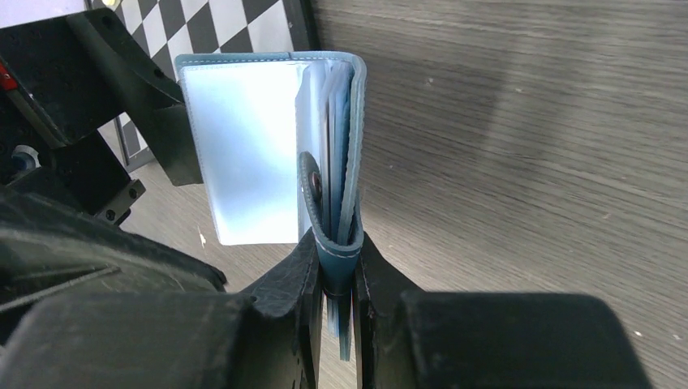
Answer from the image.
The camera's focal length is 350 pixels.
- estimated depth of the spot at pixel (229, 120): 16.2 centimetres
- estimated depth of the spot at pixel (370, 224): 22.6 centimetres
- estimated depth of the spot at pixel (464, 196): 18.4 centimetres
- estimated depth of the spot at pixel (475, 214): 18.2 centimetres
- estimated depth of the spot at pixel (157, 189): 41.0 centimetres
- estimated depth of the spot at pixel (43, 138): 16.2 centimetres
